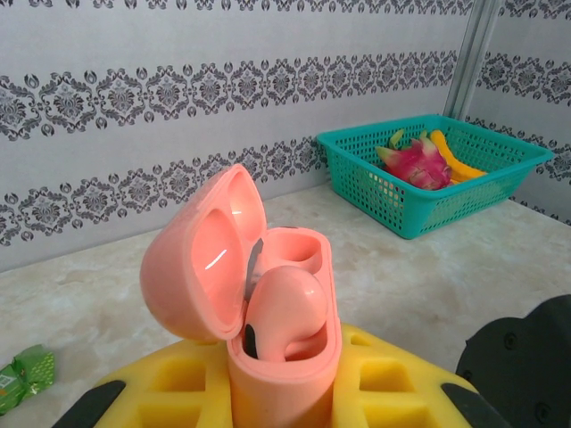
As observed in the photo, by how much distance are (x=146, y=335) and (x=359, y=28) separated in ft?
1.846

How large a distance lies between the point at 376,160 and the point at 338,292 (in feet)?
1.213

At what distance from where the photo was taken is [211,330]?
62 mm

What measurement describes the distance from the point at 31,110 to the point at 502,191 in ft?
2.340

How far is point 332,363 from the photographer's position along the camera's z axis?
2.48 inches

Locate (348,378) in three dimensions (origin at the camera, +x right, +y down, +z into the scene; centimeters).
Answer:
(1.3, 3.0, 6.5)

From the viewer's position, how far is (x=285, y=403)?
0.062 m

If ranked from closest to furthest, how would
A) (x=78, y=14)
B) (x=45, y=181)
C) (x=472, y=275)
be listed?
(x=78, y=14)
(x=45, y=181)
(x=472, y=275)

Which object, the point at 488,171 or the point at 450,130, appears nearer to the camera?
the point at 488,171

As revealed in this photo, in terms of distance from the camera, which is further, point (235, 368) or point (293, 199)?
point (293, 199)

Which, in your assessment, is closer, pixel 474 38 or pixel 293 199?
pixel 293 199

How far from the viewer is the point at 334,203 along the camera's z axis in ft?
2.093

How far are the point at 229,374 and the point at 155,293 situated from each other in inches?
0.84

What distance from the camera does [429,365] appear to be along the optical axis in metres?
0.068

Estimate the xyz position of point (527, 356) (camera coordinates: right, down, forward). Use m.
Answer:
(0.085, 0.048, 0.119)

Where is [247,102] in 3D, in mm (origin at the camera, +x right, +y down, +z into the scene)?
(-49, -175, 538)

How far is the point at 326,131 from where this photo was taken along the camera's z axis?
0.649 meters

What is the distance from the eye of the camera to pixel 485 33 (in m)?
0.701

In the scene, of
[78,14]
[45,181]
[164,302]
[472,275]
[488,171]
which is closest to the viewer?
[164,302]

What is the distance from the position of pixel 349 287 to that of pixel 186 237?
0.416 metres

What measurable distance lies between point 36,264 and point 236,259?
510mm

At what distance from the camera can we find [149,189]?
51.8cm

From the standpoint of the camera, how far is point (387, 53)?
639mm
